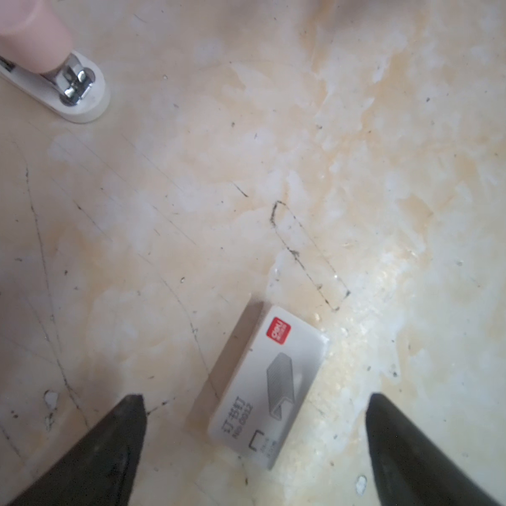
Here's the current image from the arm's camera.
**Work out how far the pink stapler near x=13, y=34 is from the small white box near x=286, y=350. Measure in cm.**
14.6 cm

